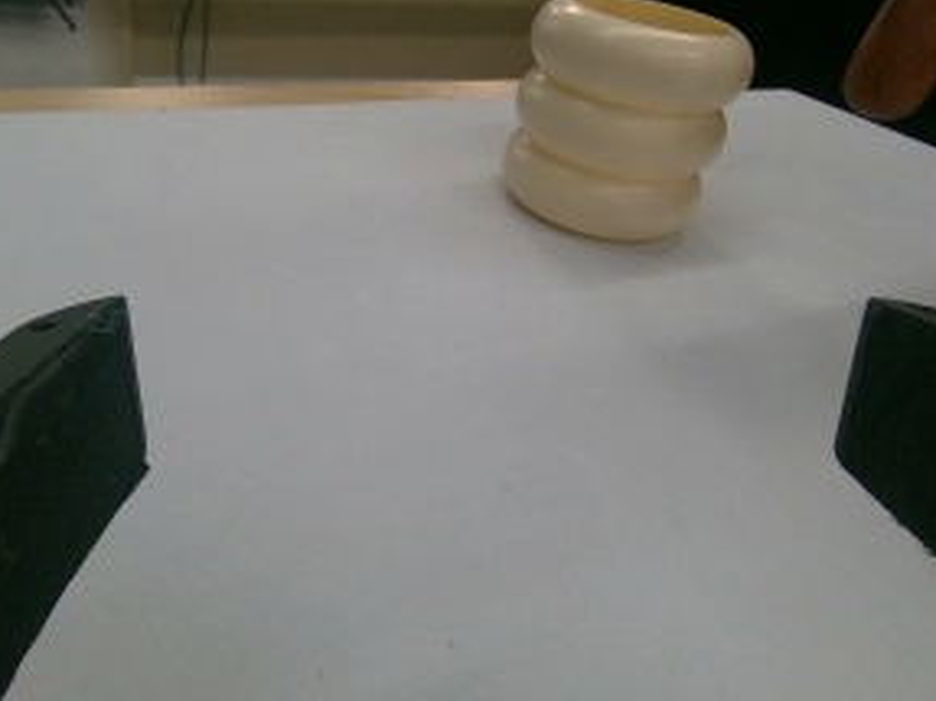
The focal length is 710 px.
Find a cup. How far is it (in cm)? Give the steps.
Location: (631, 115)
Opposite edges: (516, 93), (722, 142)
Apparent span = √((722 - 516)² + (142 - 93)²) = 212 px
Physical span ≈ 9.9 cm
Depth = focal length · physical span / apparent span = 710 · 9.9 / 212 = 33.2 cm
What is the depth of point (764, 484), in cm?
22.6
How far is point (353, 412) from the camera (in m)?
0.226
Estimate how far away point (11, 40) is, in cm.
259.5
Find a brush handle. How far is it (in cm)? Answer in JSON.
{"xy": [921, 17], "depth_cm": 25.0}
